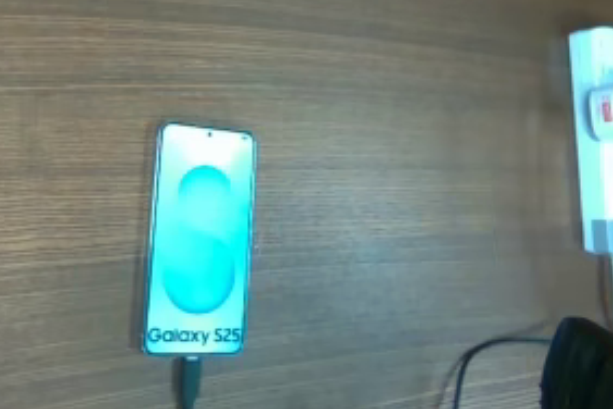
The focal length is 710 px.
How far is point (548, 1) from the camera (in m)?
0.645
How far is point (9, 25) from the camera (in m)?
0.424
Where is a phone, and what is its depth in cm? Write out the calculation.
Location: (205, 155)
Edge pixels: (193, 356), (207, 130)
Span in the image = sqrt((207 - 193)**2 + (356 - 130)**2) = 226 px
Actual span ~ 14.3 cm
Depth = focal length * actual span / span in the image = 710 * 14.3 / 226 = 44.9 cm
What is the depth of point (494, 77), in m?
0.601
